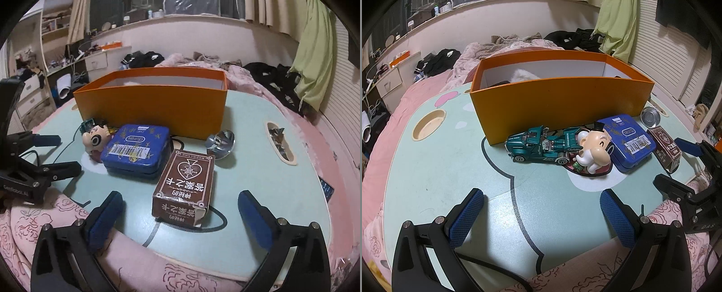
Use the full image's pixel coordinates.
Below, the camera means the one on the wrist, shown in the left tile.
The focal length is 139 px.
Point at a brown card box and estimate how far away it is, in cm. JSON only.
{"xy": [186, 184], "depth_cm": 10.2}
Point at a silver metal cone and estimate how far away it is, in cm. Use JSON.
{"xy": [220, 141], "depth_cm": 13.7}
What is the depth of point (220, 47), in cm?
97.1
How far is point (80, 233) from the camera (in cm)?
4.9
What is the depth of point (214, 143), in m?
0.14
